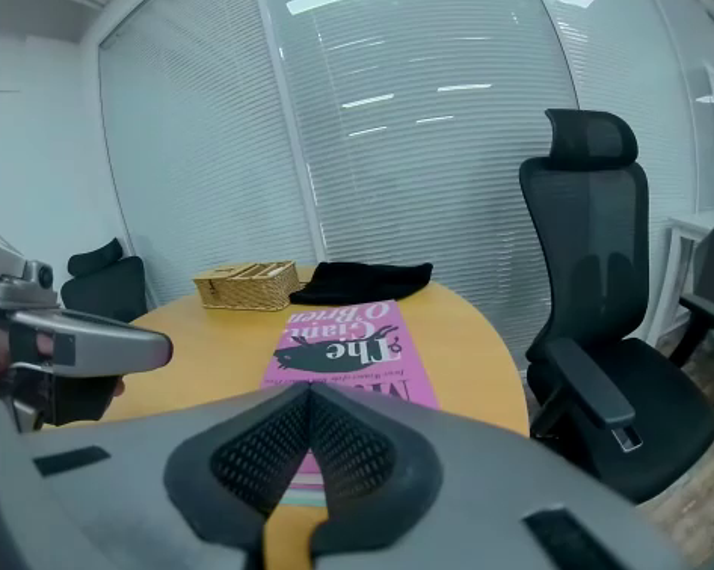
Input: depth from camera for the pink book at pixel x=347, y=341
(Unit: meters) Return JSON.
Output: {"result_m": 0.259}
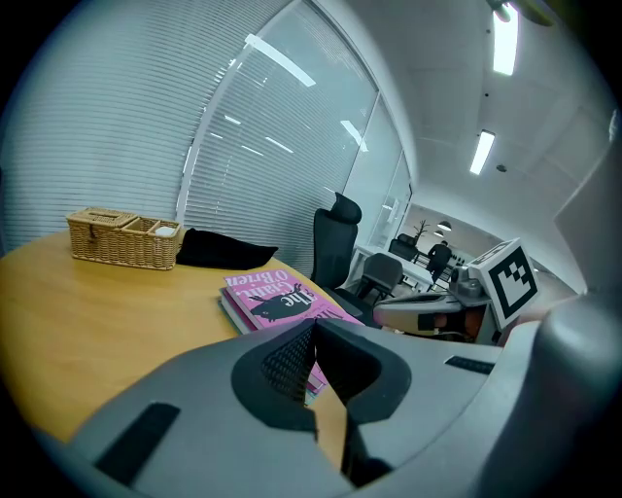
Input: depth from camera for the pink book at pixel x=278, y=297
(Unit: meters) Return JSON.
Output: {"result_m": 0.250}
